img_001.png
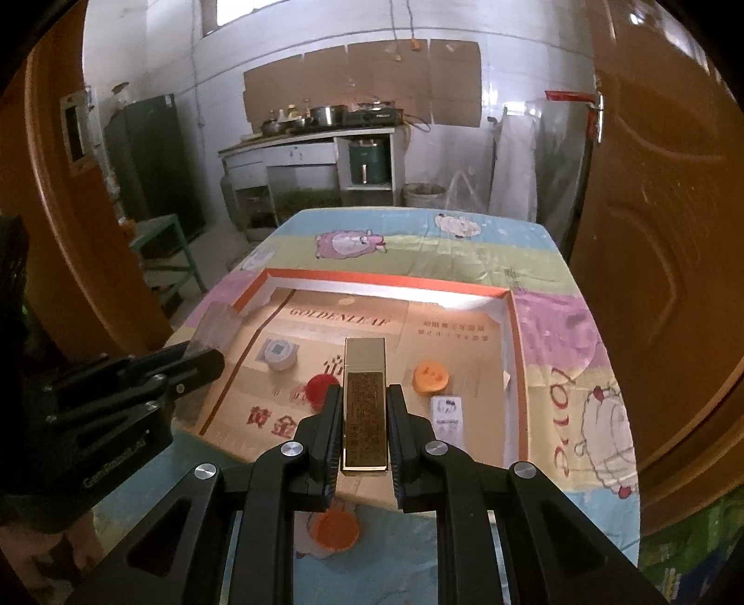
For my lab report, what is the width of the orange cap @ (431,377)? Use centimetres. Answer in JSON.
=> {"answer_cm": 3.1}
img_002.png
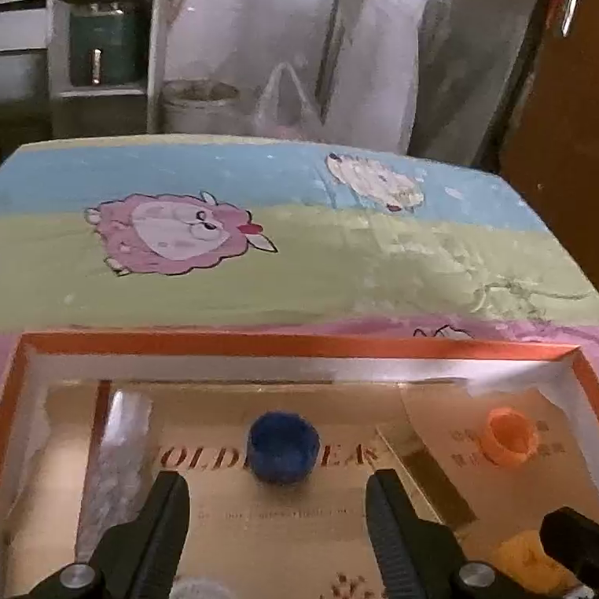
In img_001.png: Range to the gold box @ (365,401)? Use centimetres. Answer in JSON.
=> {"answer_cm": 10.5}
